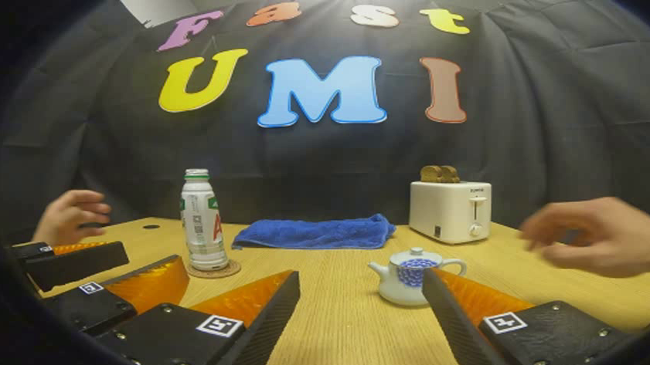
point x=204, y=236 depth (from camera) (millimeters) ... 318
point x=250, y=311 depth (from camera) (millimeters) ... 93
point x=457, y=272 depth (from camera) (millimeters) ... 316
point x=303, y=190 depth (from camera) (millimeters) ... 672
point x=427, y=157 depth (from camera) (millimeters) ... 666
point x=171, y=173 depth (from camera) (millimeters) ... 692
